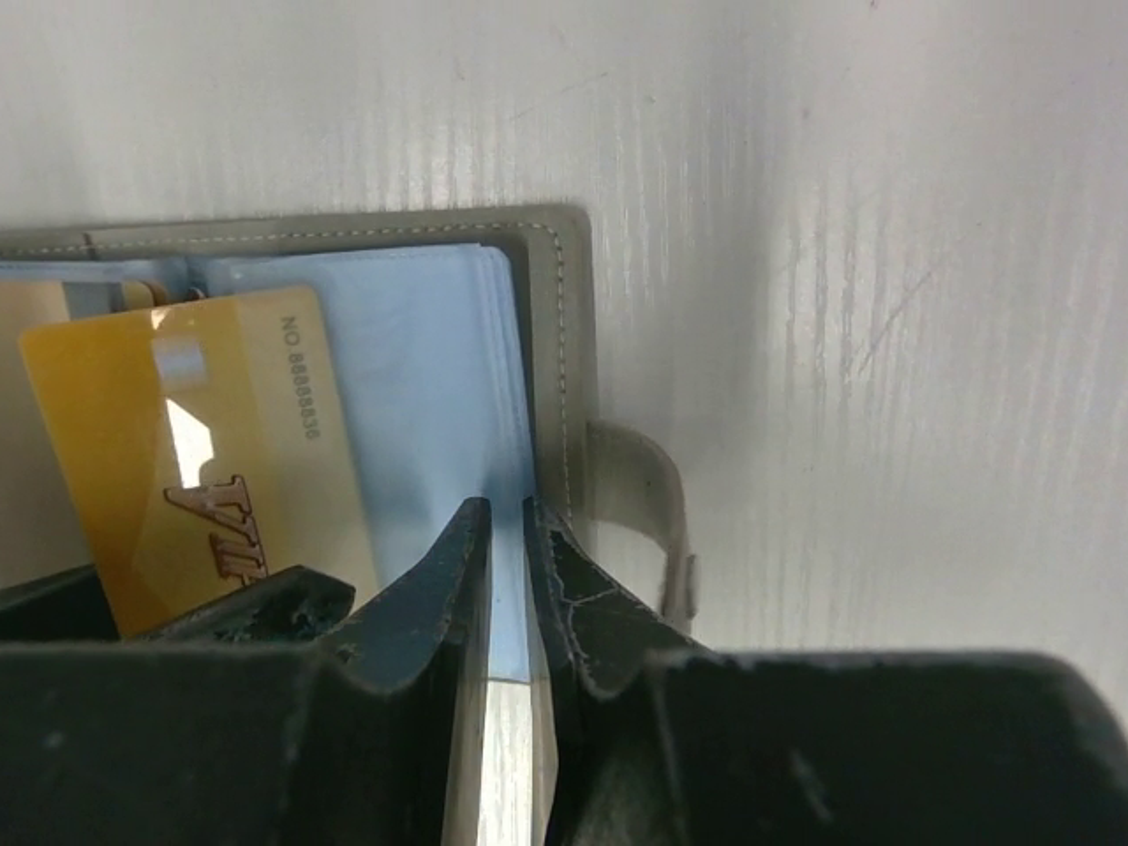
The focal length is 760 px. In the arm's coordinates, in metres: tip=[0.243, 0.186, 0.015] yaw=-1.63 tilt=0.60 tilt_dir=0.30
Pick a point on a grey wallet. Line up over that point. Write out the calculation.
Grey wallet: at (607, 474)
Going straight down, the gripper lands at: (514, 494)
Error right in the picture ≈ 0.019 m
Error up in the picture ≈ 0.005 m
Picture right, in the arm's axes = (cos(yaw), sin(yaw)) = (cos(-1.63), sin(-1.63)) = (-0.059, -0.998)
Picture up, in the arm's axes = (-sin(yaw), cos(yaw)) = (0.998, -0.059)
Move = error right × picture right + error up × picture up = 0.019 × (-0.059, -0.998) + 0.005 × (0.998, -0.059) = (0.004, -0.019) m
Target = tip + move = (0.243, 0.186) + (0.004, -0.019) = (0.247, 0.167) m
Distance to move = √(0.004² + (-0.019)²) = 0.019 m
Lined up before moving (within 0.02 m)? 0.019 < 0.02, so yes
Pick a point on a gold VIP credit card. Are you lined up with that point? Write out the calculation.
Gold VIP credit card: at (187, 395)
Going straight down, the gripper lands at: (514, 494)
Error right in the picture ≈ -0.065 m
Error up in the picture ≈ 0.020 m
Picture right, in the arm's axes = (cos(yaw), sin(yaw)) = (cos(-1.63), sin(-1.63)) = (-0.059, -0.998)
Picture up, in the arm's axes = (-sin(yaw), cos(yaw)) = (0.998, -0.059)
Move = error right × picture right + error up × picture up = -0.065 × (-0.059, -0.998) + 0.020 × (0.998, -0.059) = (0.024, 0.064) m
Target = tip + move = (0.243, 0.186) + (0.024, 0.064) = (0.267, 0.250) m
Distance to move = √(0.024² + 0.064²) = 0.068 m
Lined up (within 0.02 m)? 0.068 ≥ 0.02, so no
